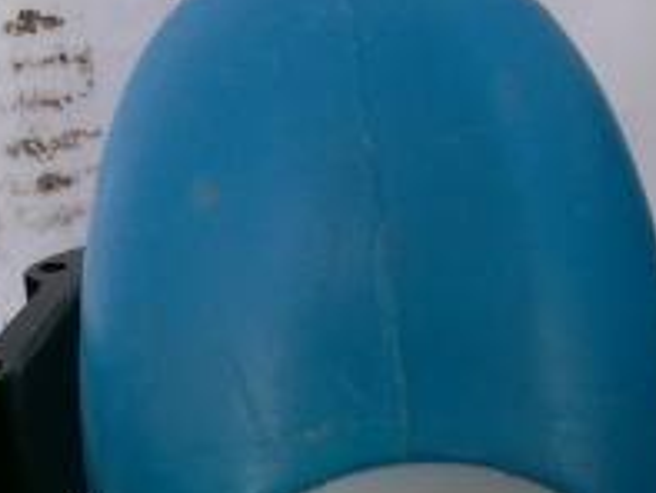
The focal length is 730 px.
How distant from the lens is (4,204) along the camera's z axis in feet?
0.70

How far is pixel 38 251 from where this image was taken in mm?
217

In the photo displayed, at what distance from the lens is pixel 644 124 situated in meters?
0.22

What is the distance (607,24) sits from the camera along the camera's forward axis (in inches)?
8.22

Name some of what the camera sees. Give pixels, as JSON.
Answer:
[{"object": "bottle", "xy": [381, 278]}]

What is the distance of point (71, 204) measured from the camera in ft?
0.70

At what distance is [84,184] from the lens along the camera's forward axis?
213 millimetres

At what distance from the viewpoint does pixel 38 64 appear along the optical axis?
0.666ft
